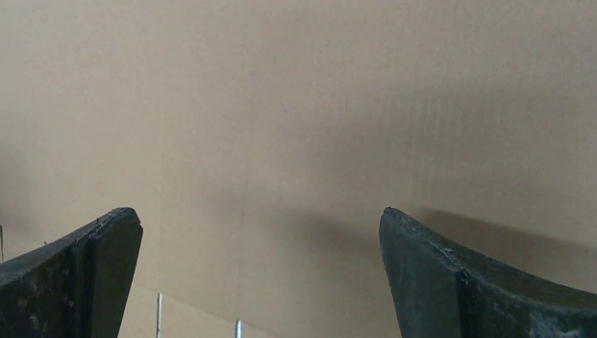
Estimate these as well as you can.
Which has the larger distance to the camera, the spot at pixel column 491, row 51 or the spot at pixel column 290, row 226?
the spot at pixel column 290, row 226
Say the depth of the spot at pixel column 435, row 16.
15.8 cm
Find the distance between the spot at pixel column 440, row 246 and the spot at pixel column 505, row 163.
6.5 cm
what depth is the spot at pixel column 347, row 229 at
18.3 cm
closer to camera: the spot at pixel column 505, row 163 or the spot at pixel column 440, row 246?
the spot at pixel column 440, row 246
